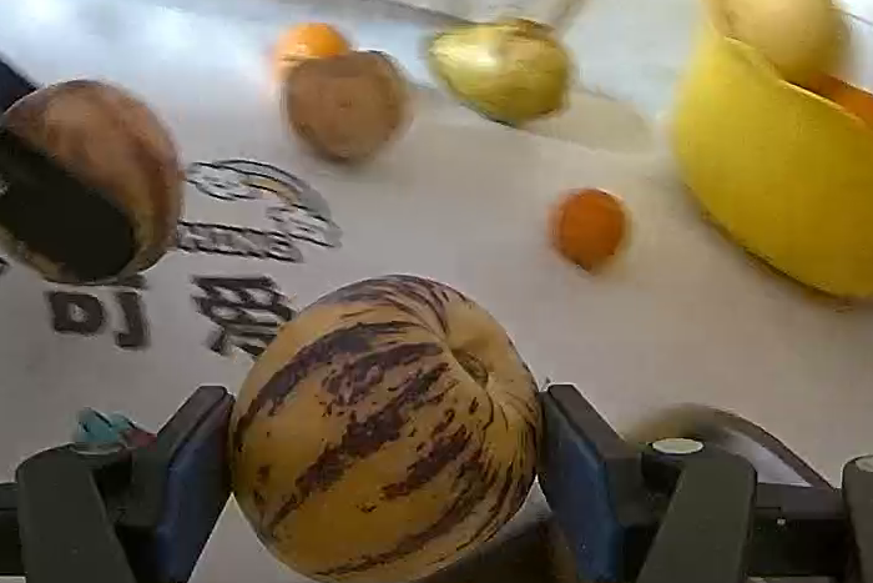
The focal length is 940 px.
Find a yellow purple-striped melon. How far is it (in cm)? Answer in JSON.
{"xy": [387, 428], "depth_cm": 11.9}
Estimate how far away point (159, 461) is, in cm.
10.7
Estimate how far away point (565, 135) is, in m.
0.487
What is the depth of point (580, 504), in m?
0.109
